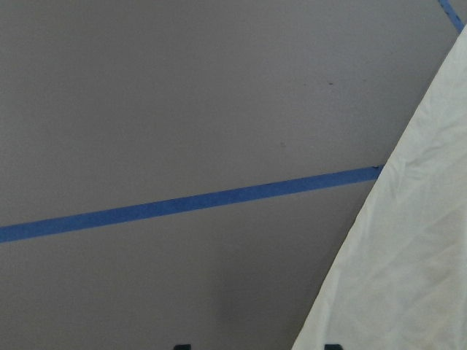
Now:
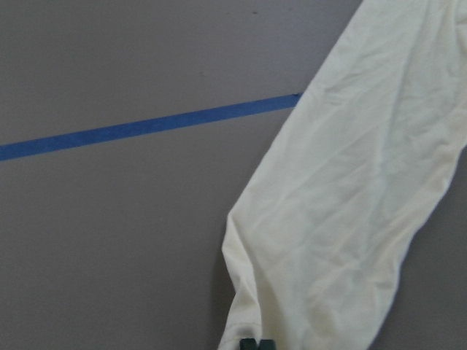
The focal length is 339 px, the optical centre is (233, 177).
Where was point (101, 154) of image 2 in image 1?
[190, 223]
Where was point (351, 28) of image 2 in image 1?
[427, 100]
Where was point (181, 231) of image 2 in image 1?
[268, 307]
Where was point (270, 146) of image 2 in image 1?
[353, 220]
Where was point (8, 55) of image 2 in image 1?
[106, 123]
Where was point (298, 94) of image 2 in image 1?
[379, 167]
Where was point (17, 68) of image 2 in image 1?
[114, 136]
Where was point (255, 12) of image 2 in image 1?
[332, 84]
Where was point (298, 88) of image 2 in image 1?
[377, 161]
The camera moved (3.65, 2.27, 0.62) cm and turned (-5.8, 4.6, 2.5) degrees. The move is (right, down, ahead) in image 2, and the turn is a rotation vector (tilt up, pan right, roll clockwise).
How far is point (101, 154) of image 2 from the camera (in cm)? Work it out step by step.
In image 1: (190, 223)
Lens distortion: small
Without the rotation = (190, 223) rotated by (5.8, -4.6, -2.5) degrees = (164, 191)
Disparity in x = 164 − 101 = 63 px
Pixels from centre = 164 − 233 = -69 px
Depth = (focal length × move right − pixels from centre × move ahead) ÷ disparity = (339 × 3.65 − (-69) × 0.62) ÷ 63 = (1237.35 − (-42.78)) ÷ 63 = 1280.13 ÷ 63 = 20.3 cm
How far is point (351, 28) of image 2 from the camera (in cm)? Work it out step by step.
In image 1: (427, 100)
Lens distortion: small
Without the rotation = (427, 100) rotated by (5.8, -4.6, -2.5) degrees = (393, 59)
Disparity in x = 393 − 351 = 42 px
Pixels from centre = 393 − 233 = 160 px
Depth = (focal length × move right − pixels from centre × move ahead) ÷ disparity = (339 × 3.65 − 160 × 0.62) ÷ 42 = (1237.35 − 99.2) ÷ 42 = 1138.15 ÷ 42 = 27.1 cm
